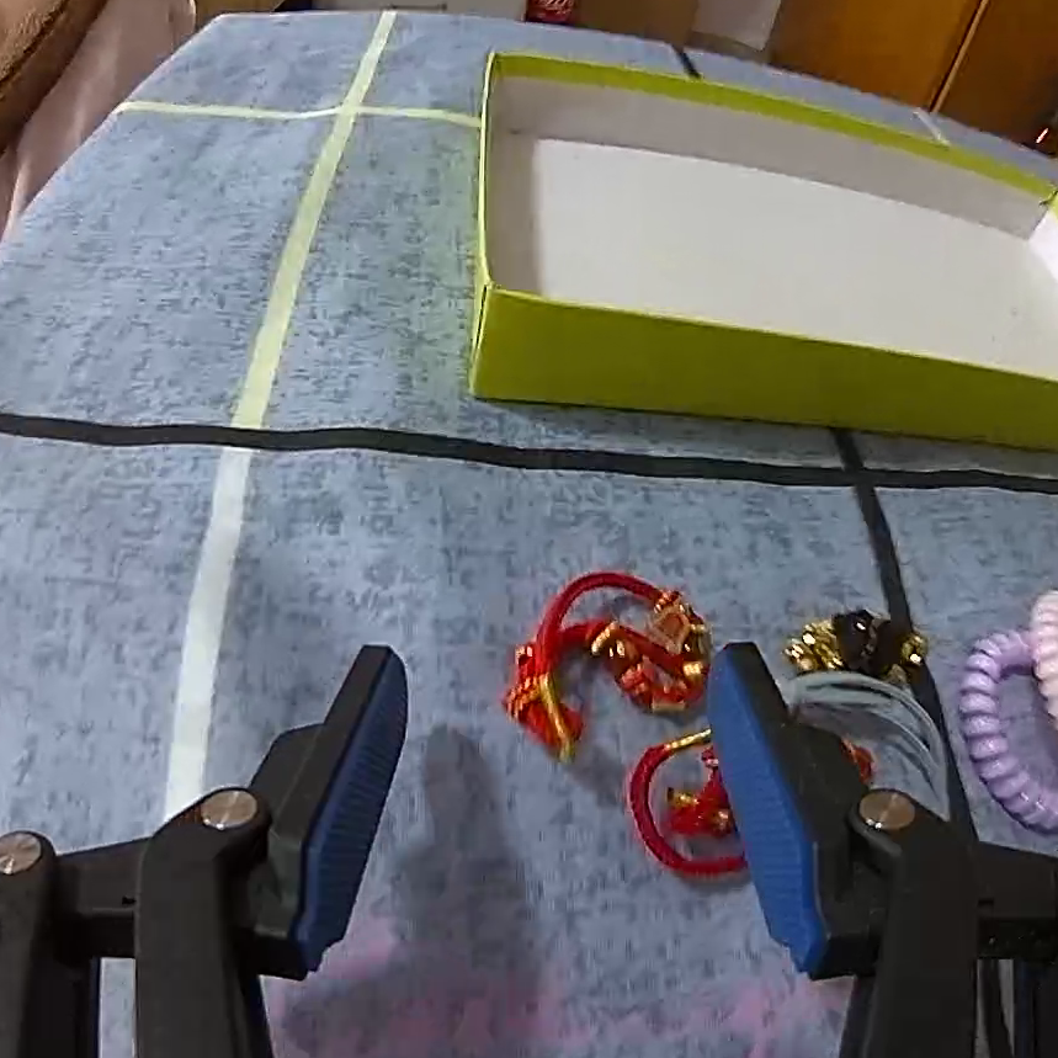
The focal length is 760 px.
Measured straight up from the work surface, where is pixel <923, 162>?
2.7 centimetres
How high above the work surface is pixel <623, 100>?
2.1 centimetres
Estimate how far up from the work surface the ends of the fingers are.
1.5 centimetres
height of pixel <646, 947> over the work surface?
0.0 centimetres
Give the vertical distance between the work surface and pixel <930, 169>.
2.4 centimetres
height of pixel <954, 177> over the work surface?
2.5 centimetres
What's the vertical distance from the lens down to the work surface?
13.8 centimetres
